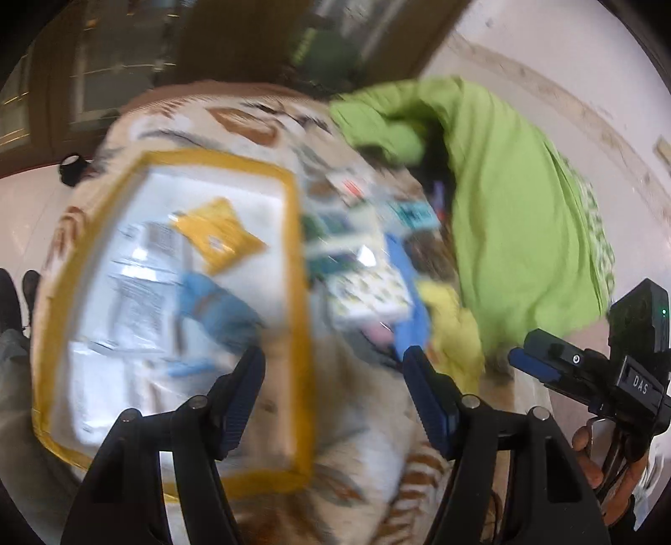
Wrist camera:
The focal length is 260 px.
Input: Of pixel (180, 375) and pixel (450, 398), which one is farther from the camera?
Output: Pixel (180, 375).
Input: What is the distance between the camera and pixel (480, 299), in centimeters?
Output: 34.8 cm.
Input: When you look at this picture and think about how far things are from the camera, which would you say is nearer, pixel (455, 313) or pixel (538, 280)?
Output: Pixel (455, 313).
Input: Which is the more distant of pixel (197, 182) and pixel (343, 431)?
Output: Pixel (197, 182).
